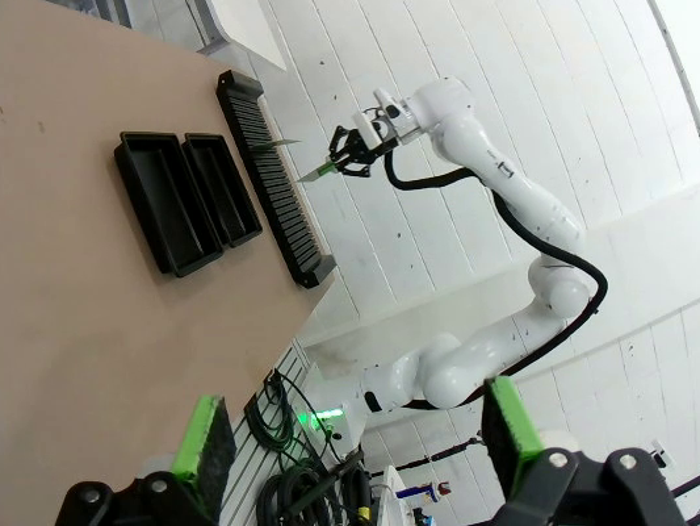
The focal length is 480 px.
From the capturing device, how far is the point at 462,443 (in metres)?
2.12

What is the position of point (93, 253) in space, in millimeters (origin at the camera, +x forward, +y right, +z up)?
(445, -266, 8)

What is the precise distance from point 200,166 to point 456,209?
1.59 m

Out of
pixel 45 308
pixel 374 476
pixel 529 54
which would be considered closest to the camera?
pixel 45 308

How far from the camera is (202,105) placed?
2.720 feet

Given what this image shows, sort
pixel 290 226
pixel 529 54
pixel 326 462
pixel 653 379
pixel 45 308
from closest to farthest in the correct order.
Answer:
pixel 45 308 → pixel 290 226 → pixel 326 462 → pixel 529 54 → pixel 653 379

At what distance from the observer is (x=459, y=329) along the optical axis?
215.1cm

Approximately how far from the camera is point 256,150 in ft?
3.16

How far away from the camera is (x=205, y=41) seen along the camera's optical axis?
83.94 inches

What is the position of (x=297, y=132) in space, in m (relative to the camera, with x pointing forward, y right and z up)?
(2.172, -0.251, 0.614)

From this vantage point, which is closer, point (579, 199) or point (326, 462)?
point (326, 462)

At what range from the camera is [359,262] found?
223.7 cm

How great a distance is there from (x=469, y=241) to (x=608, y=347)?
918mm

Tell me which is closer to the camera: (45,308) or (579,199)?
(45,308)

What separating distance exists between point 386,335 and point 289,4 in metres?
1.66

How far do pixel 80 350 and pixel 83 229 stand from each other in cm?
13.1

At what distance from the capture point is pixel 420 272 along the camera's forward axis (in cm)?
218.8

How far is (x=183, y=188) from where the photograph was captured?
64.6 cm

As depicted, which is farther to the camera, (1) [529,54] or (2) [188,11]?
(2) [188,11]

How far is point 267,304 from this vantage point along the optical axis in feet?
2.65

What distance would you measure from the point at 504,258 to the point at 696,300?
1.11 m

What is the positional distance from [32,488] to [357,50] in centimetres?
212.5

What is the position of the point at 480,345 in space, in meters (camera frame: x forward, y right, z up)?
(1.007, 0.284, -0.182)
